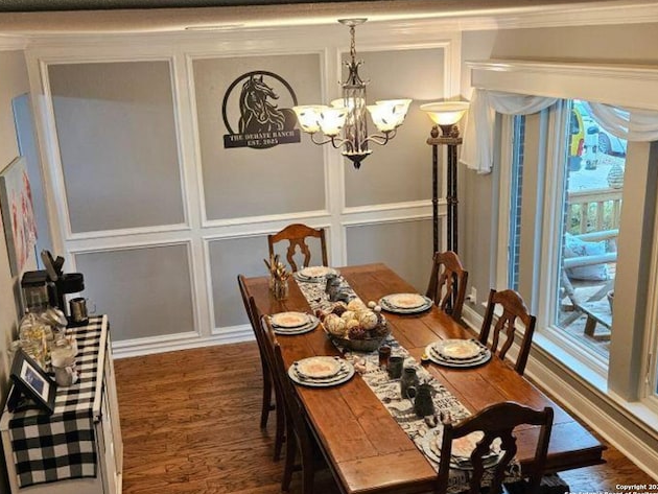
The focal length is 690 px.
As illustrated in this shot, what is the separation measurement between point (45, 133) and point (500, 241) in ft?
10.8

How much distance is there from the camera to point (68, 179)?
4.85 m

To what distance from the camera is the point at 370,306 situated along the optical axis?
12.2 ft

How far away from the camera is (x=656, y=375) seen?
366 centimetres

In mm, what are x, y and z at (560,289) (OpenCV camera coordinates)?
(1521, 282, 4542)

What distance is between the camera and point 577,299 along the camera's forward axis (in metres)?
4.43

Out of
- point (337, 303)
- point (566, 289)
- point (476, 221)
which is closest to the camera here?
point (337, 303)

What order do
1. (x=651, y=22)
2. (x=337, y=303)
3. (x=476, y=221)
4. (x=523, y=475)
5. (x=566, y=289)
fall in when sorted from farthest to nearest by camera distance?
(x=476, y=221) > (x=566, y=289) > (x=337, y=303) > (x=651, y=22) > (x=523, y=475)

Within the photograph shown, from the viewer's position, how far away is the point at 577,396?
418 cm

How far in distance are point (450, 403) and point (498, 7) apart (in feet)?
6.55

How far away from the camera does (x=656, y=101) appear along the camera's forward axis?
311 centimetres

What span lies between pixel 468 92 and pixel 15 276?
3.41 m

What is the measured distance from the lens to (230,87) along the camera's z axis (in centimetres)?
496

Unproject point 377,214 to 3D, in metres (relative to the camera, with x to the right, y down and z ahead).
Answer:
(0.39, -0.26, 5.50)

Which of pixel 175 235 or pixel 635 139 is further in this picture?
pixel 175 235

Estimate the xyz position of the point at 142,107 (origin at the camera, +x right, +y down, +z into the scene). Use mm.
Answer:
(-1308, -982, 4856)

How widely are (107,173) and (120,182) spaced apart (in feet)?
0.35

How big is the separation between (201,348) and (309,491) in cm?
239

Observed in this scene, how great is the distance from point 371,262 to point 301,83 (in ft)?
5.07

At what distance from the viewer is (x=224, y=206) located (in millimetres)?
5194

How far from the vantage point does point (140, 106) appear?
485 centimetres

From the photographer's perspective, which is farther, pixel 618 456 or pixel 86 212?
pixel 86 212

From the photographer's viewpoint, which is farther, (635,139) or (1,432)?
(635,139)
